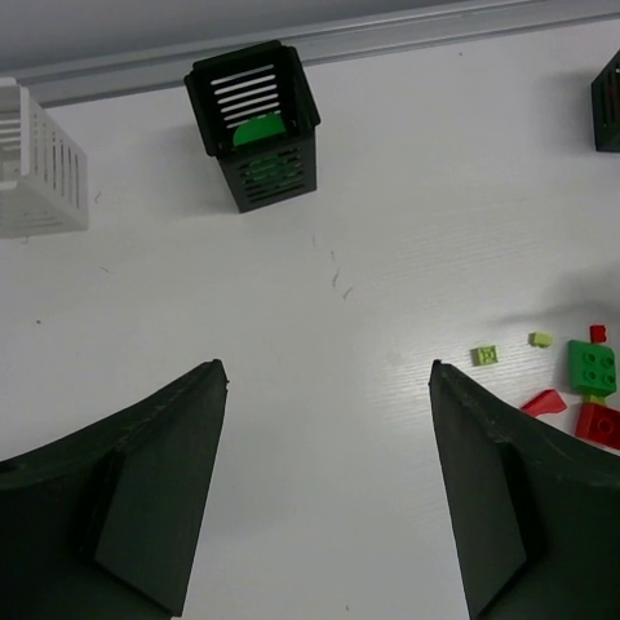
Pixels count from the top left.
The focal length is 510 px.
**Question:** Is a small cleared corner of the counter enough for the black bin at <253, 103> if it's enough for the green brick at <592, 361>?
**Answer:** no

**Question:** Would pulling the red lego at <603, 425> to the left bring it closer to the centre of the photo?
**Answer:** yes

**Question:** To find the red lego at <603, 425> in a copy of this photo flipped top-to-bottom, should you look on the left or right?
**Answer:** right

